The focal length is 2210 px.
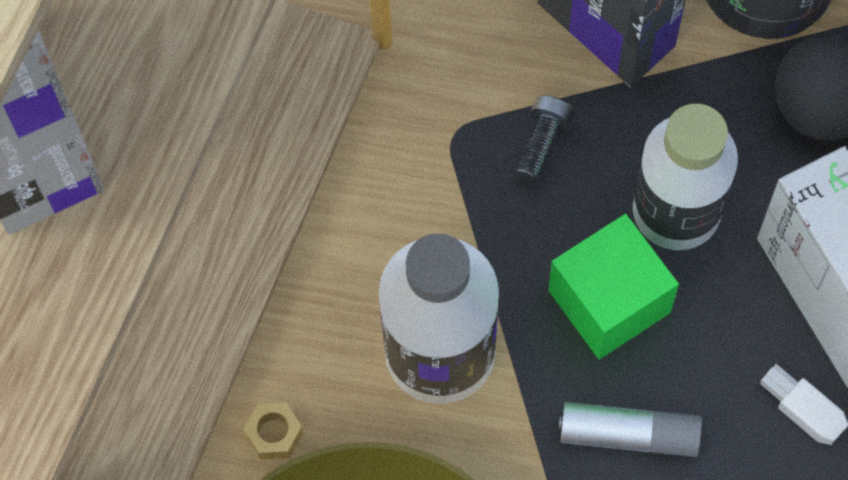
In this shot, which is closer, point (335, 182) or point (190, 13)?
point (190, 13)

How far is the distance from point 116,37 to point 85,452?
0.901 ft

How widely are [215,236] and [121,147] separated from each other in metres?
0.25

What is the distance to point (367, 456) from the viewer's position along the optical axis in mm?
1093

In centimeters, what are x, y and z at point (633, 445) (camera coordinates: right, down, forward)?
(10.6, 10.4, 111.7)

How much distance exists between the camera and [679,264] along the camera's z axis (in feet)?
3.83

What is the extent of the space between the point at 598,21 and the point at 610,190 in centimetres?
9.0

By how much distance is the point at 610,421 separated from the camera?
43.91 inches

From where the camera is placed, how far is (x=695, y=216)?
3.684ft

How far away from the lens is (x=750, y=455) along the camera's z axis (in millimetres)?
1130

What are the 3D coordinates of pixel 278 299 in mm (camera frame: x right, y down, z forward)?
(-77, 31, 1163)

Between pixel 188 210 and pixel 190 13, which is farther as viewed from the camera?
pixel 188 210

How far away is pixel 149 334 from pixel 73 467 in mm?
79

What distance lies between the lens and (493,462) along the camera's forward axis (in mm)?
1131

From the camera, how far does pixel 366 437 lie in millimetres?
1137

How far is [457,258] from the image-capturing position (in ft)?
3.37

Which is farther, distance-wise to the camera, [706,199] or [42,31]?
[706,199]
